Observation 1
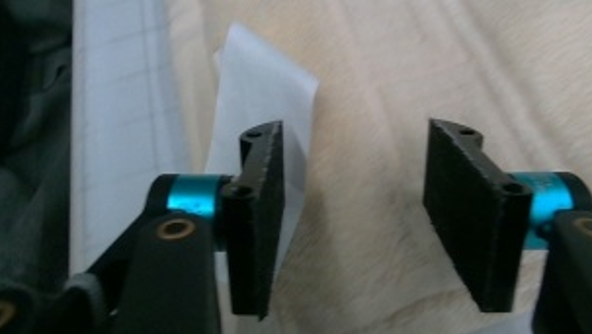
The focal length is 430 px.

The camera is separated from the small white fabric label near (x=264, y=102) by 0.129 m.
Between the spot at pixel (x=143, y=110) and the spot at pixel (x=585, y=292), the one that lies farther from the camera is the spot at pixel (x=143, y=110).
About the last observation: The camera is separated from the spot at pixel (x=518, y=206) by 0.069 m.
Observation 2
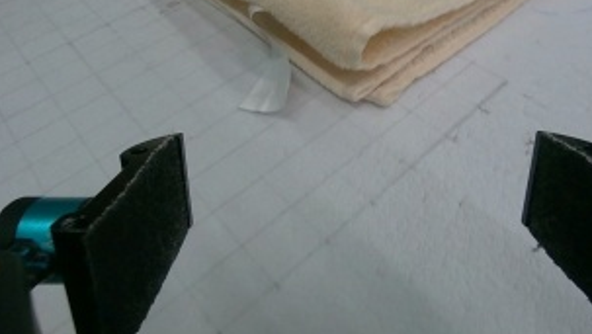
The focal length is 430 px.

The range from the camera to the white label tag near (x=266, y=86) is 0.208 m.
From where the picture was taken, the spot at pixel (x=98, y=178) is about 0.184 m away.
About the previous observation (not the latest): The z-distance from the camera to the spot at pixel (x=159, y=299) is 0.056 m.
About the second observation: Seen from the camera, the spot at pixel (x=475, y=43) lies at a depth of 0.214 m.
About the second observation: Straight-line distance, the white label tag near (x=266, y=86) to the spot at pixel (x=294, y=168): 0.053 m.
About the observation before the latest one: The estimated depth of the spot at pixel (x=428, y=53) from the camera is 0.135 m.
